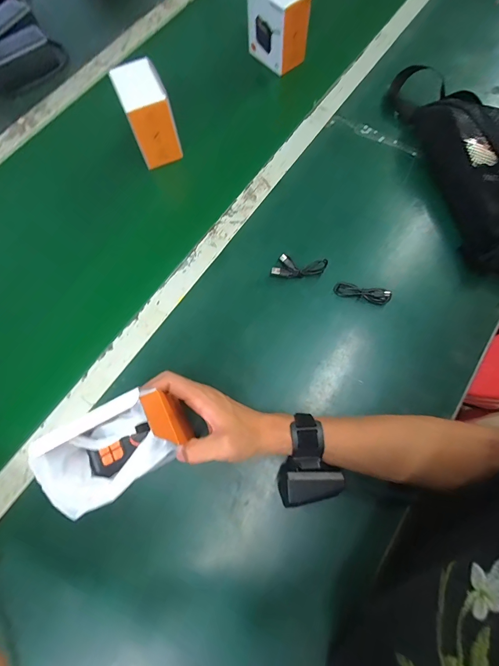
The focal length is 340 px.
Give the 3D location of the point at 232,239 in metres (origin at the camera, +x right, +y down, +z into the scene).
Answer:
(-0.026, -0.145, 0.514)

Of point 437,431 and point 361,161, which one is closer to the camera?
point 437,431

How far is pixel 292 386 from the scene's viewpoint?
1.484ft

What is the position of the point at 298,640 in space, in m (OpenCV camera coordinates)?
(0.052, 0.330, 0.376)

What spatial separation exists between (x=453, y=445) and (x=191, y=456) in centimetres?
27.1

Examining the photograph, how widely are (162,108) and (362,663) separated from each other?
68.5cm

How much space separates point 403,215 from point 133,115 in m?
0.44

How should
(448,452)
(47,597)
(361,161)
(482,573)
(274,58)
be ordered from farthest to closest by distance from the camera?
(274,58) → (361,161) → (47,597) → (448,452) → (482,573)

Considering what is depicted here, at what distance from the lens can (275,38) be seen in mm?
591

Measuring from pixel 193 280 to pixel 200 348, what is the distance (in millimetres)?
110

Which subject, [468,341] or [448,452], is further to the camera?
[468,341]

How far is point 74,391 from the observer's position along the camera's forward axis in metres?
0.46

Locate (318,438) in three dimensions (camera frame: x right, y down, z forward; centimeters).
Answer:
(7.6, 11.6, 37.7)

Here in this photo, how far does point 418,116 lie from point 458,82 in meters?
0.19

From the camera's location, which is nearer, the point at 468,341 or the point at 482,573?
the point at 482,573

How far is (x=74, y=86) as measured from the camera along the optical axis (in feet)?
2.06

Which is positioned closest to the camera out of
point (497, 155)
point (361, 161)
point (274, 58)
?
point (497, 155)

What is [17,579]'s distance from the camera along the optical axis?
16.09 inches

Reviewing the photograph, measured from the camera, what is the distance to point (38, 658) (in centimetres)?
38.0

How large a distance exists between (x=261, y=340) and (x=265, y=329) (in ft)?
0.06

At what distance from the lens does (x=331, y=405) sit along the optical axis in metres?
0.44

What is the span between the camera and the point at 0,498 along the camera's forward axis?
1.396ft

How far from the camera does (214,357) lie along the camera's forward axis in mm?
456
